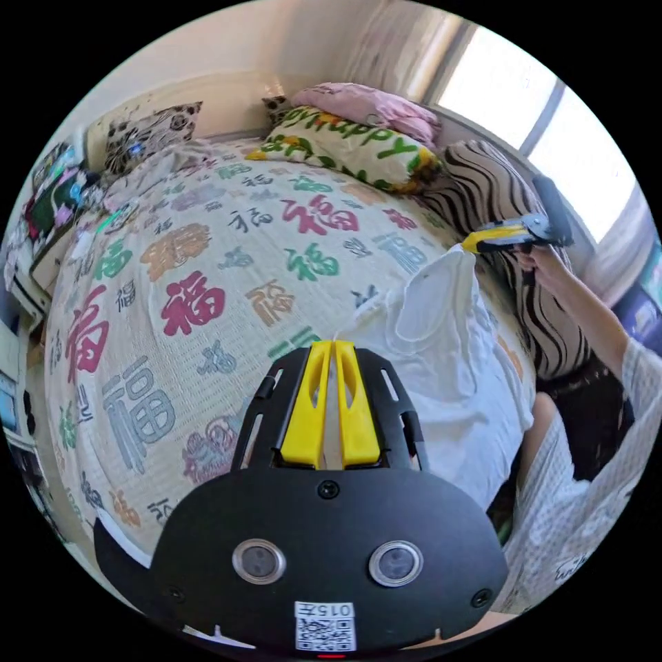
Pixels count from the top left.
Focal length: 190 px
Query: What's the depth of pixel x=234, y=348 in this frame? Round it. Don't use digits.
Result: thirty-one centimetres
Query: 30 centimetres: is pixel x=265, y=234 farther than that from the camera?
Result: yes
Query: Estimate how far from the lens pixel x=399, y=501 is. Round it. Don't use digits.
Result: four centimetres
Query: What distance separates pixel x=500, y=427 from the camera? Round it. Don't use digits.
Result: thirty-eight centimetres
